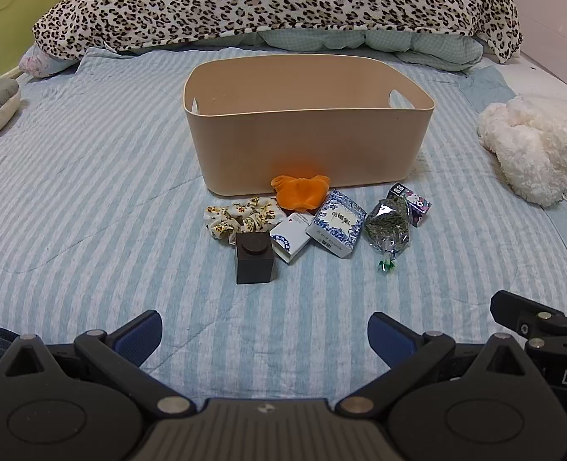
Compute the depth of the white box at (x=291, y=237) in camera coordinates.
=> I'd estimate 30.7 cm.
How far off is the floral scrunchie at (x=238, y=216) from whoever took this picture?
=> 32.6 cm, roughly.
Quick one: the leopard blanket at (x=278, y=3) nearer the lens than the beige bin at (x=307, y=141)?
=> no
